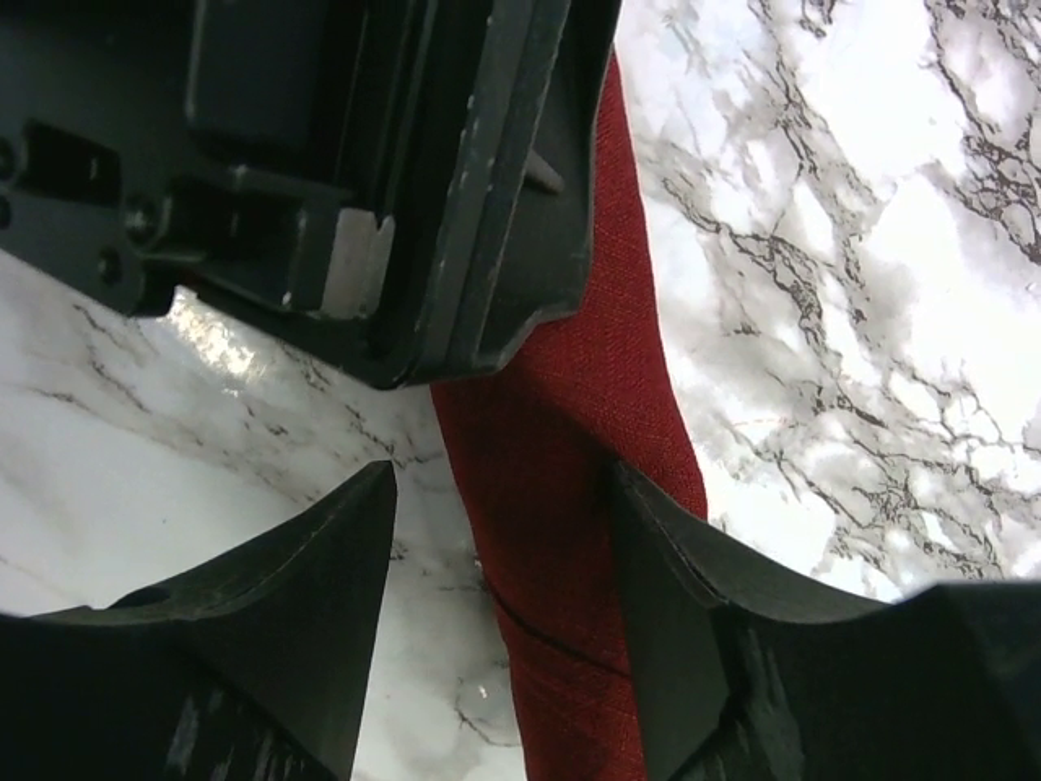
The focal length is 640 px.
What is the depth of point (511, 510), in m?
0.153
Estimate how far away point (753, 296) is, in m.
0.180
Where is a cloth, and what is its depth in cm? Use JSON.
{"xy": [583, 399], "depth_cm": 14.7}
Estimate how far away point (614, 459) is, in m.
0.151
